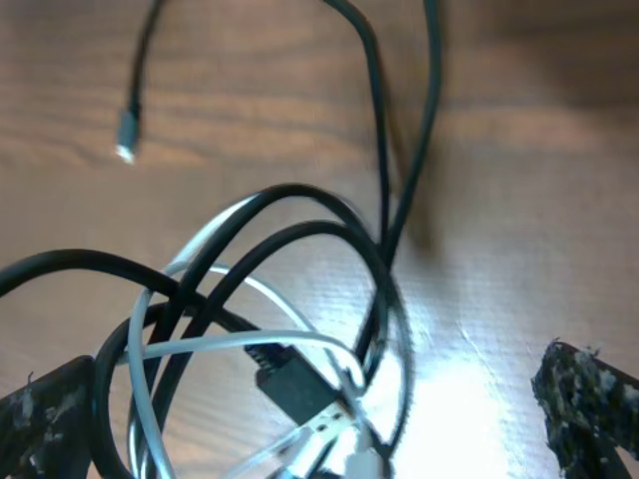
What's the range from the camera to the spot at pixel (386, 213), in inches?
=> From the lens, the spot at pixel (386, 213) is about 8.0 inches away.
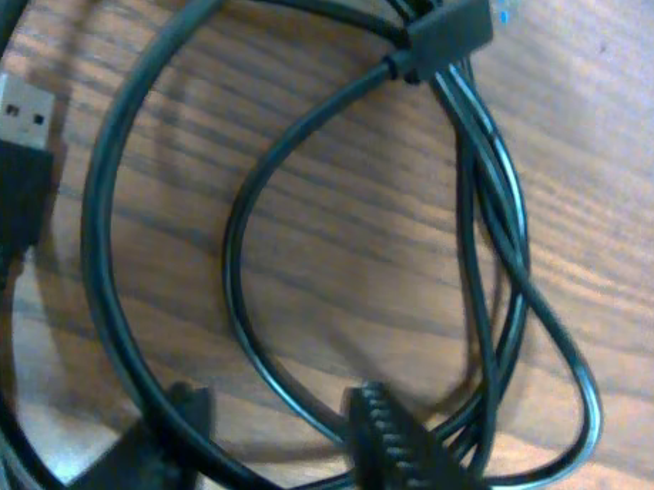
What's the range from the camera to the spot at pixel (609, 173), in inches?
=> From the lens, the spot at pixel (609, 173) is about 7.3 inches away.
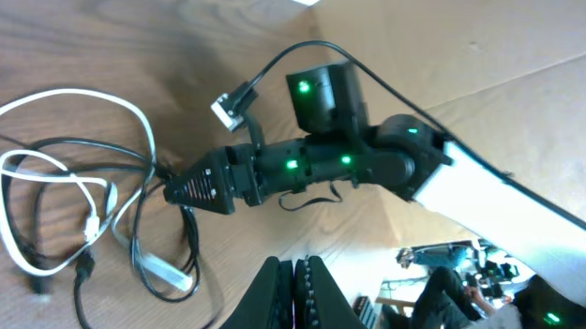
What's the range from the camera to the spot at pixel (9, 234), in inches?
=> From the lens, the spot at pixel (9, 234) is about 9.7 inches away.
